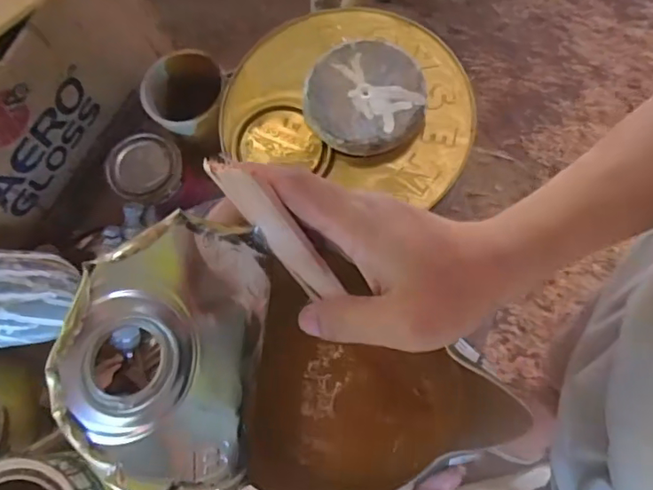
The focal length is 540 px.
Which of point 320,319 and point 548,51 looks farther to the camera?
point 548,51

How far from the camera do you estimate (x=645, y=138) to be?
0.951 ft

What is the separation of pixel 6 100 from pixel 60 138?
73 millimetres

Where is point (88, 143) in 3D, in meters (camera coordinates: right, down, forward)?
(-0.222, -0.095, 0.508)

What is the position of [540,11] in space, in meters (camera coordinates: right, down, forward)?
(0.580, -0.631, 1.474)

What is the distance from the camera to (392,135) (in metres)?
0.340

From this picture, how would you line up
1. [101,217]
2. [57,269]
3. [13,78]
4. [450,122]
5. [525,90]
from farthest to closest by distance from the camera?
1. [525,90]
2. [101,217]
3. [57,269]
4. [13,78]
5. [450,122]

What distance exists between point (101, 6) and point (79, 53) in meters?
0.046

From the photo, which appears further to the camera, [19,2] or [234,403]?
[19,2]

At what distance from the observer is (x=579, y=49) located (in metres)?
1.455

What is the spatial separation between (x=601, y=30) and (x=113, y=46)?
1415 mm

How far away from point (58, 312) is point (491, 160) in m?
0.428

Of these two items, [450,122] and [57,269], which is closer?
[450,122]

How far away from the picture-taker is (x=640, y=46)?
4.744 feet

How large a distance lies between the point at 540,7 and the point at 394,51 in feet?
4.430

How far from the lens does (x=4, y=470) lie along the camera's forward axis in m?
0.381

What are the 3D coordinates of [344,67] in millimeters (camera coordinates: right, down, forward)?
(12, -116, 354)

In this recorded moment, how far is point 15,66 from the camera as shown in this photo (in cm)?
39.1

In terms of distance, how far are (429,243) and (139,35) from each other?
1.280 feet

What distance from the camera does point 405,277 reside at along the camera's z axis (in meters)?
0.258

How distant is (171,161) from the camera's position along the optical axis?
498 millimetres

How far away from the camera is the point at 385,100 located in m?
0.346

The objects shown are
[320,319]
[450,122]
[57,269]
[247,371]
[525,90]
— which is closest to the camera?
[320,319]
